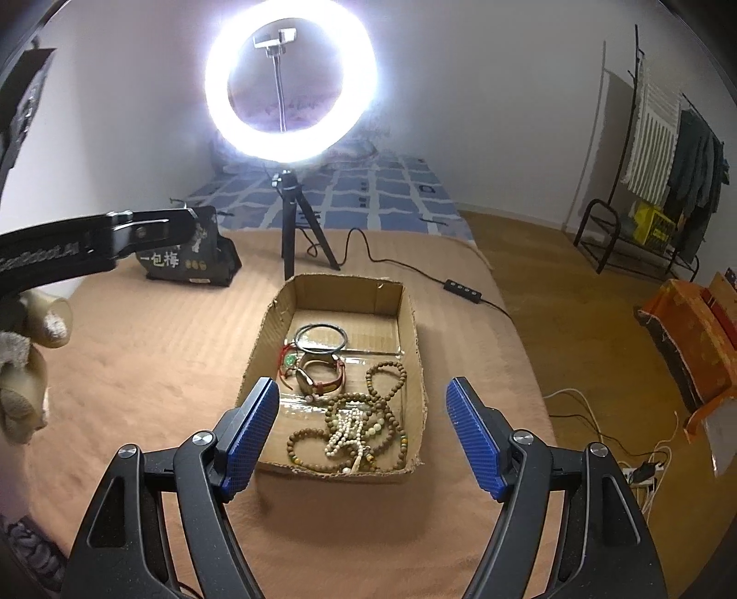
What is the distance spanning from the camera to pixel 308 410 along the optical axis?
301 millimetres

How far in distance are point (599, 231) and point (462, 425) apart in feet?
8.06

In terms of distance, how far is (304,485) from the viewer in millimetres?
241

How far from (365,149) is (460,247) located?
0.69 metres

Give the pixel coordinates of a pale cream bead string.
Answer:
(348, 428)

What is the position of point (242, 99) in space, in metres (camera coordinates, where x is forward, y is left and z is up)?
(0.308, 0.178, 0.306)

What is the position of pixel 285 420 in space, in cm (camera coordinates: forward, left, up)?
(28.8, 8.5, -12.7)

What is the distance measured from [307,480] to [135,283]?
1.767 feet

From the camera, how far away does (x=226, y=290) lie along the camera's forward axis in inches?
18.19

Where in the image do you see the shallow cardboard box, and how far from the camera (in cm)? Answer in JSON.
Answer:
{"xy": [408, 332], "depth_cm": 35.2}

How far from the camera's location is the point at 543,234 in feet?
5.10

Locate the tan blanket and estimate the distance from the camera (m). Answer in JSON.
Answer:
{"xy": [152, 368], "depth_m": 0.323}

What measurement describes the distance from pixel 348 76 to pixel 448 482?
48.0cm

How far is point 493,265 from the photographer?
121.7 centimetres

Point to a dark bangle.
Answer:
[321,338]

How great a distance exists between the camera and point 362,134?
0.99m

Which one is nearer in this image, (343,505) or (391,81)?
(343,505)

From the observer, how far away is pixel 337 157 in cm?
106.7

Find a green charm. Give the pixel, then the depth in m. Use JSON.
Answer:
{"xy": [289, 361], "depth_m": 0.348}

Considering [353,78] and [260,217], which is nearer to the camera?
[353,78]

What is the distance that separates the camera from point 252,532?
0.20 metres

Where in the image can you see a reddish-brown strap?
(319, 376)

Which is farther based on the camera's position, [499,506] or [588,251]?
[588,251]
